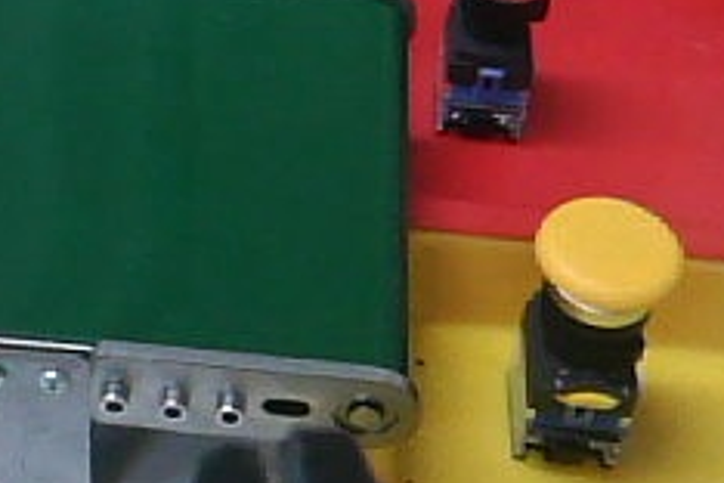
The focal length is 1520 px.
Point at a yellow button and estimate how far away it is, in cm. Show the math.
Pixel: (607, 255)
Opposite edges: (561, 207), (655, 301)
Size in pixels = √((655 - 561)² + (301 - 207)²) = 133 px
Actual size ≈ 3.5 cm
Distance from the camera = focal length × actual size / size in pixels = 1520 × 3.5 / 133 = 40.0 cm
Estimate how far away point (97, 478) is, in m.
0.423
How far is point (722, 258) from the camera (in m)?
0.455
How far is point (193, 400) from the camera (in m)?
0.373
